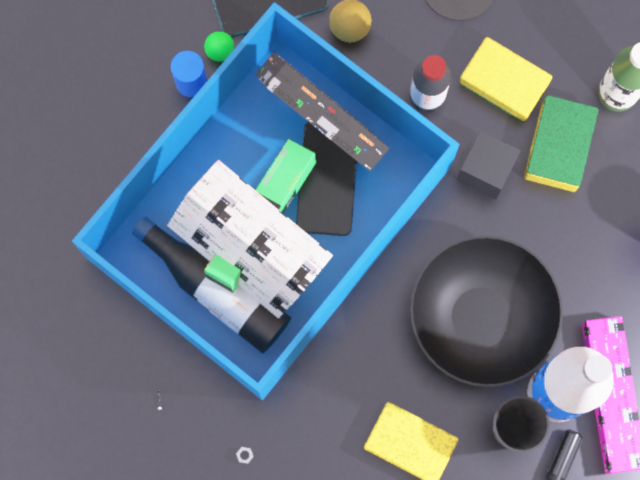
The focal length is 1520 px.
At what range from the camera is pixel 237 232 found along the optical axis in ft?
6.08

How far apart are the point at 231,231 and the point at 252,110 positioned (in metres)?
0.25

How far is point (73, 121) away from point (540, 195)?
24.94 inches

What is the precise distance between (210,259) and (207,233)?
0.05 metres

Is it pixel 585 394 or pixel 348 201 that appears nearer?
pixel 585 394

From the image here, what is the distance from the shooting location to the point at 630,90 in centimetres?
194.8

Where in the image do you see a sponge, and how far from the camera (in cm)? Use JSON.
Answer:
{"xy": [561, 143], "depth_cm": 199.8}

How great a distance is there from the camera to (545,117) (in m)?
2.00

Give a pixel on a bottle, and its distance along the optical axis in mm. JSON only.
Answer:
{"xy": [572, 383], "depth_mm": 1748}

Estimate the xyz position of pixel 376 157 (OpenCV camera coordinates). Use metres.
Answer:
(0.072, -0.105, 1.927)

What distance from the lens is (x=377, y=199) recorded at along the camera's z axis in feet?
6.62

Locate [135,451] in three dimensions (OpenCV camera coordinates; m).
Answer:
(-0.238, 0.273, 1.959)

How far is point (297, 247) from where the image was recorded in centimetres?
187.2

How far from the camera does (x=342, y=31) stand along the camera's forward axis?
2.02m

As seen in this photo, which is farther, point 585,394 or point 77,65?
point 77,65

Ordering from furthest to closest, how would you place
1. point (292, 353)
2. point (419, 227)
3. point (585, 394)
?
1. point (419, 227)
2. point (292, 353)
3. point (585, 394)

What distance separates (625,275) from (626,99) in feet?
0.76

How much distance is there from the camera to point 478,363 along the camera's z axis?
196.7cm

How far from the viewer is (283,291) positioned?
1.88 m
